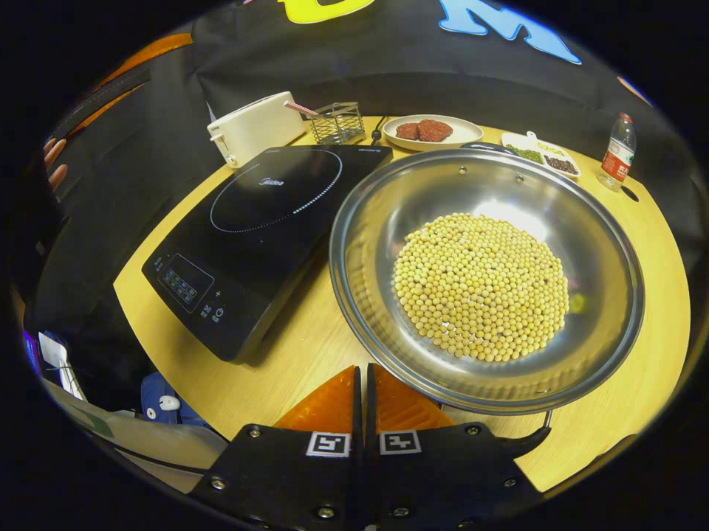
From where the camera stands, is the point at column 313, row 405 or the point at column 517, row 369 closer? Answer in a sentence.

The point at column 313, row 405 sits closer.

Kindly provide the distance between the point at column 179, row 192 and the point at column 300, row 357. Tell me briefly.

Close to 876mm.

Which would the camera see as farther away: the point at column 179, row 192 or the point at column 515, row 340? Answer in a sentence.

The point at column 179, row 192 is further away.

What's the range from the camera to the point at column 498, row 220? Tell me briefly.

Estimated at 220mm.

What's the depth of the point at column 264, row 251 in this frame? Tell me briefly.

Depth: 209mm.

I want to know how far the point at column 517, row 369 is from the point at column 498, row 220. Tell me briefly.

Around 173mm, point to point.

